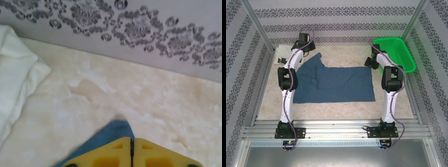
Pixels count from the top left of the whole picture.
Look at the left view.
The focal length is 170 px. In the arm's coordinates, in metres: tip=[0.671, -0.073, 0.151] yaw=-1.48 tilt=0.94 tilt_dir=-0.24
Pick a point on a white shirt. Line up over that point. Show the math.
White shirt: at (12, 78)
Going straight down, the gripper lands at: (87, 153)
Error right in the image ≈ -0.089 m
Error up in the image ≈ 0.068 m
Image right, in the arm's axes = (cos(yaw), sin(yaw)) = (cos(-1.48), sin(-1.48)) = (0.091, -0.996)
Image up, in the arm's axes = (-sin(yaw), cos(yaw)) = (0.996, 0.091)
Move = error right · image right + error up · image up = -0.089 · (0.091, -0.996) + 0.068 · (0.996, 0.091) = (0.060, 0.095) m
New position = tip + move = (0.671, -0.073) + (0.060, 0.095) = (0.731, 0.022) m
Distance to move = √(0.060² + 0.095²) = 0.112 m
Already lined up (within 0.02 m)? 0.112 ≥ 0.02, so no
